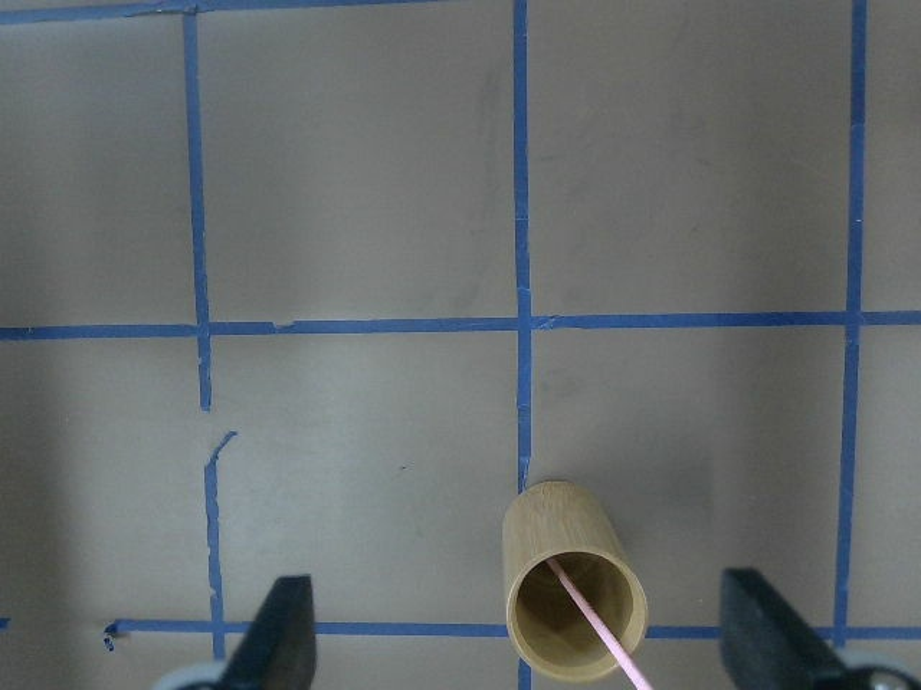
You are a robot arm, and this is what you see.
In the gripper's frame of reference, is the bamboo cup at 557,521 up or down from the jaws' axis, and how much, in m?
down by 0.081
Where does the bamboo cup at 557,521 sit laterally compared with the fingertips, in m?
right by 0.046
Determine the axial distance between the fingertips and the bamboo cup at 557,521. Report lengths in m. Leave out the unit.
0.252
